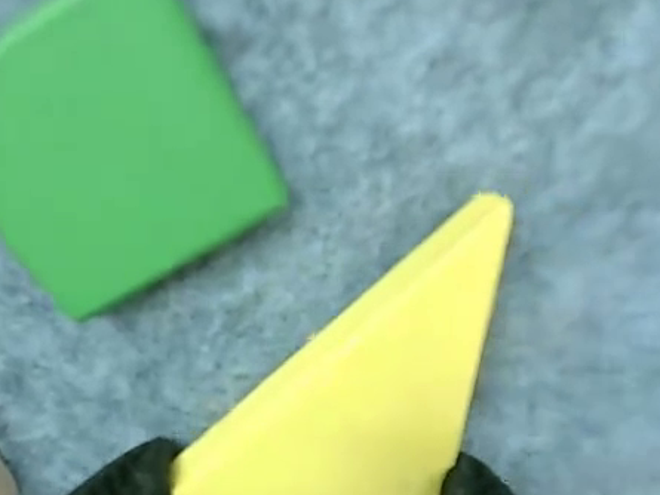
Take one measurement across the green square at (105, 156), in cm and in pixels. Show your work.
True size ~ 3.4 cm
Opposite edges: (19, 22), (177, 268)
Size in the image = sqrt((177 - 19)**2 + (268 - 22)**2) = 292 px
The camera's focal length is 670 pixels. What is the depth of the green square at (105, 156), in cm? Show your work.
Depth = focal length * true size / size in the image = 670 * 3.4 / 292 = 7.8 cm
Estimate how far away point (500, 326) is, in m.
0.110
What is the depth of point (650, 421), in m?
0.121
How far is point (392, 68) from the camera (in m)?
0.089
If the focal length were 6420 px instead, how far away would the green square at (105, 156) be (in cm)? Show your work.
Depth = focal length * true size / size in the image = 6420 * 3.4 / 292 = 74.8 cm
